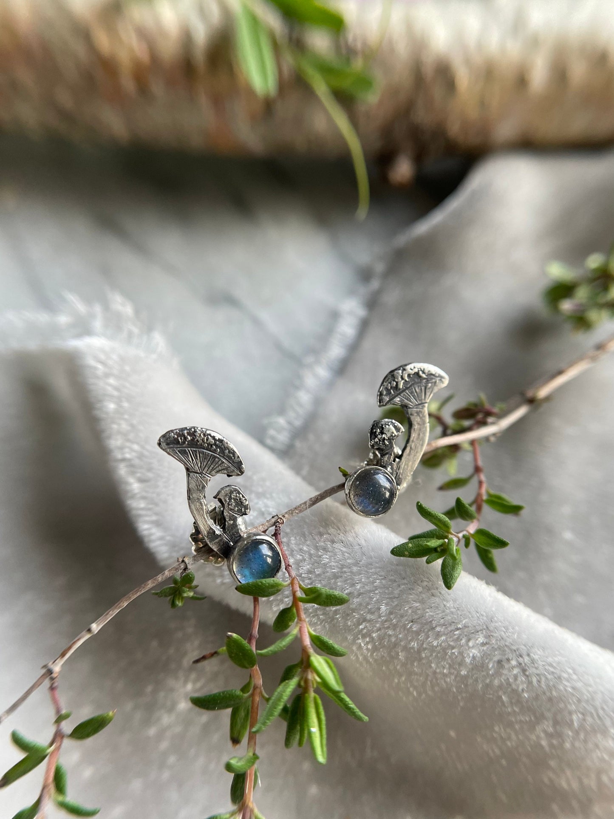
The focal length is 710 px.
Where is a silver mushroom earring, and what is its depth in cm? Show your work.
Pixel: (227, 508)
Edges: (182, 426), (256, 579)
Apparent size = sqrt((256 - 182)^2 + (579 - 426)^2) = 170 px
True size ≈ 1.6 cm
Distance from the camera = focal length * true size / apparent size = 710 * 1.6 / 170 = 6.7 cm
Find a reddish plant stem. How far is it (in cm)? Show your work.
Pixel: (295, 597)
Edges: (278, 520), (308, 666)
Apparent size = sqrt((308 - 278)^2 + (666 - 520)^2) = 149 px
True size ≈ 1.3 cm
Distance from the camera = focal length * true size / apparent size = 710 * 1.3 / 149 = 6.2 cm
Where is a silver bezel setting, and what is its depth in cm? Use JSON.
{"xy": [247, 540], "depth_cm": 6.7}
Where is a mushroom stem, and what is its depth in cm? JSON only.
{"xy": [413, 444], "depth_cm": 7.3}
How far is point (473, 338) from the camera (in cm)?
10.4
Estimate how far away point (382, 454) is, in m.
0.072
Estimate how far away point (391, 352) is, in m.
0.105
